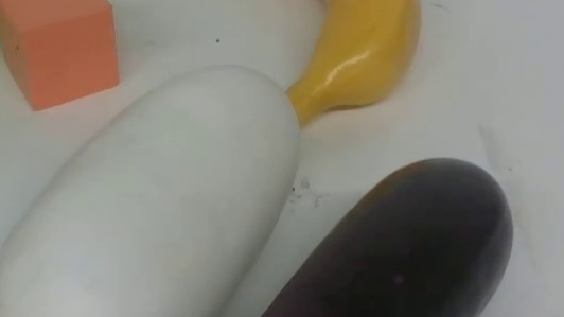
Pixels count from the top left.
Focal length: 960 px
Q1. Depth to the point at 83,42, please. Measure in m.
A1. 0.337 meters.

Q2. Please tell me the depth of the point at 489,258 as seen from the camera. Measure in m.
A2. 0.257 meters.

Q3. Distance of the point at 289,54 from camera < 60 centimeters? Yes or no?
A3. Yes.

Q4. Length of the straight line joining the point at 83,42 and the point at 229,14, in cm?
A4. 7.6 centimeters.

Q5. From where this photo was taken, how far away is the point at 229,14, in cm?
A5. 39.3 centimeters.

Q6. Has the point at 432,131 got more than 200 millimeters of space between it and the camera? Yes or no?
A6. Yes.

